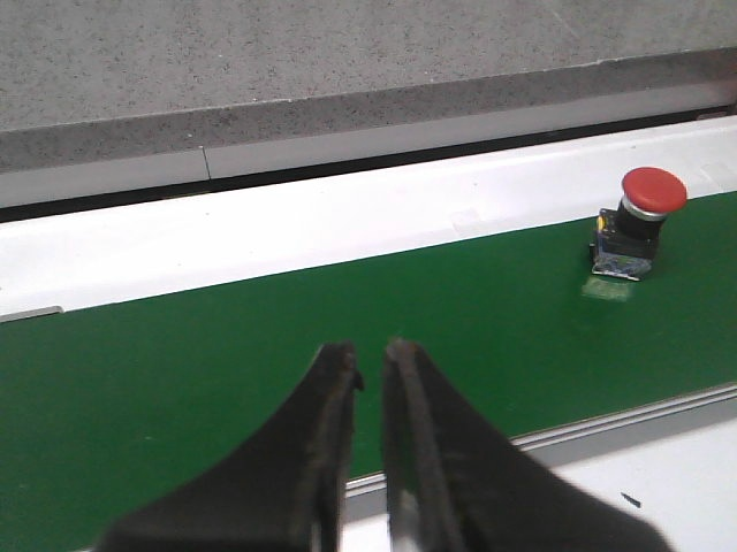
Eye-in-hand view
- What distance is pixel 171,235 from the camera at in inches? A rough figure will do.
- 20 inches.
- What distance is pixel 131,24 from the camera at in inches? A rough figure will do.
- 22 inches.
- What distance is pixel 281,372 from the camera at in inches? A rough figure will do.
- 13 inches.
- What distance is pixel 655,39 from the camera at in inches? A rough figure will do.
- 22 inches.
